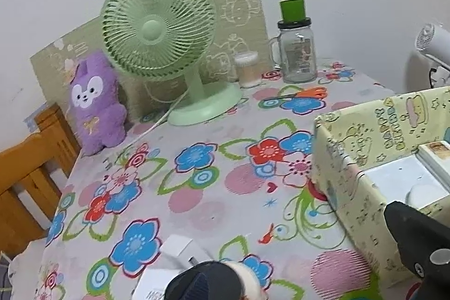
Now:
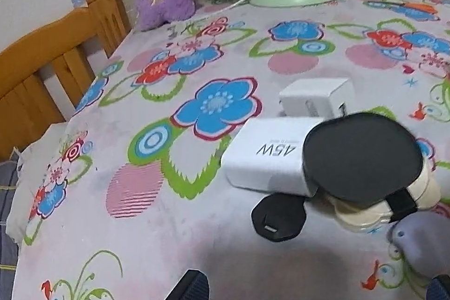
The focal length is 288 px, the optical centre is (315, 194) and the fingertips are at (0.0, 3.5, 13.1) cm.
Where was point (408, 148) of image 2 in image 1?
[233, 285]
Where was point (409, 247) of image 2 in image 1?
out of view
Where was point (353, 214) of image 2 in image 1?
out of view
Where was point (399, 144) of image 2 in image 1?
[225, 283]
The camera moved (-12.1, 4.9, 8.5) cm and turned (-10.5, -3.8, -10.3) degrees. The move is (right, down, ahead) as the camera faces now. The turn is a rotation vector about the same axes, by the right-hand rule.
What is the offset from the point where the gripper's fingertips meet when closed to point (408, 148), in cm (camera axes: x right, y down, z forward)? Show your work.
In image 1: (233, 285)
Lens distortion: too large to triangulate
Depth ≈ 16.3 cm
Right of the camera ≈ 5.5 cm
Down from the camera ≈ -2.7 cm
Offset = (right, down, depth) − fingertips = (5.5, -2.7, 16.3) − (0.0, 3.5, 13.1) = (5.5, -6.2, 3.2) cm
Would closing now pinch that exact spot? no
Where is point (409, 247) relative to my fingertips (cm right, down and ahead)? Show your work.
In image 1: out of view, so can't triangulate
Depth ≈ 14.4 cm
Right of the camera ≈ 5.0 cm
Down from the camera ≈ 2.8 cm
Offset = (right, down, depth) − fingertips = (5.0, 2.8, 14.4) − (0.0, 3.5, 13.1) = (5.0, -0.7, 1.3) cm
Would closing now pinch that exact spot? maybe
